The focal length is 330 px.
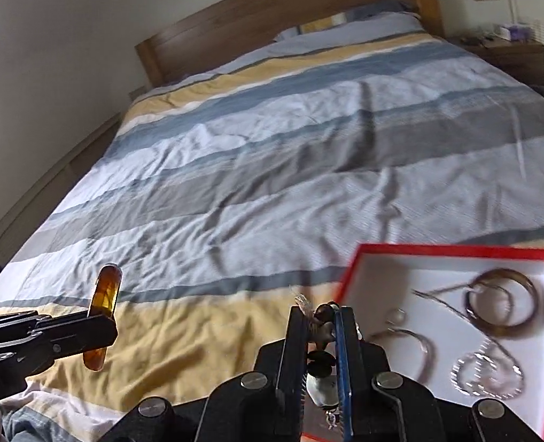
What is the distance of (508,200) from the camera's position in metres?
0.324

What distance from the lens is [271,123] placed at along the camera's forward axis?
2.793 feet

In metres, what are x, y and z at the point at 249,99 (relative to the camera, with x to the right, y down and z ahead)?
(-0.095, -0.453, 1.181)

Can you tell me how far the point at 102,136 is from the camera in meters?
2.153

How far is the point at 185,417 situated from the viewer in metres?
0.071

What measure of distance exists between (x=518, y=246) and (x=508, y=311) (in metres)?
0.082

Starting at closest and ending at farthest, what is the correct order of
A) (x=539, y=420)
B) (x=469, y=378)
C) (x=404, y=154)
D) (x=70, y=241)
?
(x=539, y=420)
(x=469, y=378)
(x=404, y=154)
(x=70, y=241)

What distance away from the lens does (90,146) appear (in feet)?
6.692

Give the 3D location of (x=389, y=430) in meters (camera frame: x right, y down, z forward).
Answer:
(0.026, 0.049, 0.062)

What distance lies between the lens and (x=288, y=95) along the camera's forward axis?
3.351 feet

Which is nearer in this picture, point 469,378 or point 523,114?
point 469,378

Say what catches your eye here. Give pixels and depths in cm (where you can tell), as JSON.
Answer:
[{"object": "beaded bracelet", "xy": [320, 348]}, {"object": "dark bangle", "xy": [500, 295]}, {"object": "wooden headboard", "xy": [287, 7], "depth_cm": 158.6}]

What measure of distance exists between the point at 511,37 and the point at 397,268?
171.0cm

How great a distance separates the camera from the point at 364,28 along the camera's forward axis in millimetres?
1362

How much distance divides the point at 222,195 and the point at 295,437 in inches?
22.85

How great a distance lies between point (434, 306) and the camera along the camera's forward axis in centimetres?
28.3

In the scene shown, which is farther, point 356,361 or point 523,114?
point 523,114

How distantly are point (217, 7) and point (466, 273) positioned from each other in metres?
1.999
